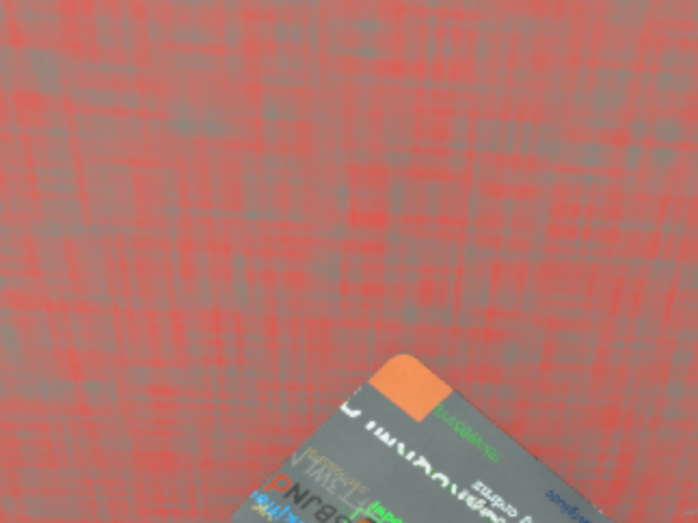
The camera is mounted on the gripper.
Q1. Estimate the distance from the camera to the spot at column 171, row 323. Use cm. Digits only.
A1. 11.9

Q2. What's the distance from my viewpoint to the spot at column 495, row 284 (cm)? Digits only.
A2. 11.1

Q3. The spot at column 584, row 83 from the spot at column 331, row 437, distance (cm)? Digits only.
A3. 7.7

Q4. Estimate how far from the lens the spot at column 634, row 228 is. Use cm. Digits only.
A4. 10.6

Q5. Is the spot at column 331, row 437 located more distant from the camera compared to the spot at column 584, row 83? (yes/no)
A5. Yes.

